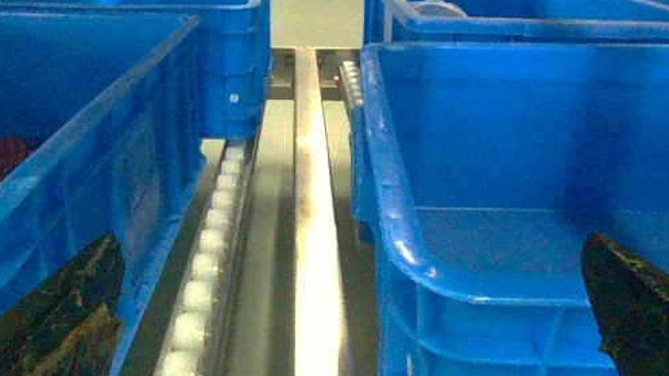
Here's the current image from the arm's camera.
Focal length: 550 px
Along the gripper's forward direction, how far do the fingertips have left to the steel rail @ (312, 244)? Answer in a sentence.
Along where the gripper points, the separation between its tips and the steel rail @ (312, 244) is 27.3cm.
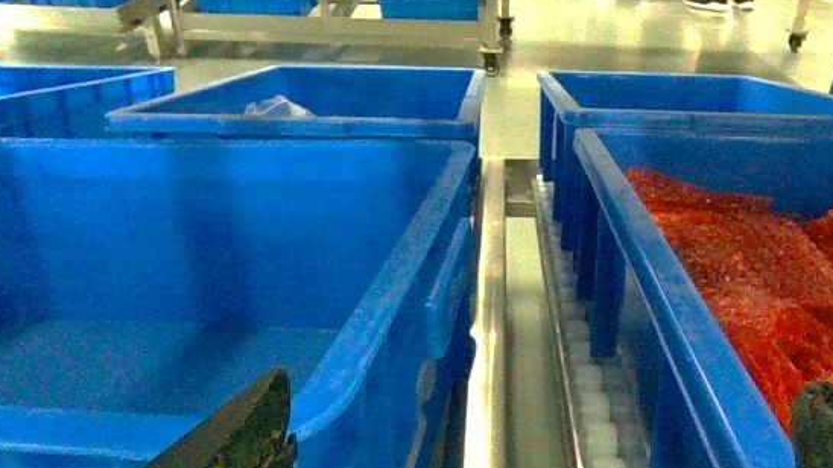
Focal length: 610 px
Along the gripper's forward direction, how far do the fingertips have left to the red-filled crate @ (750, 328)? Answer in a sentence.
Along where the gripper points, the separation between its tips and the red-filled crate @ (750, 328) is 20.6cm.
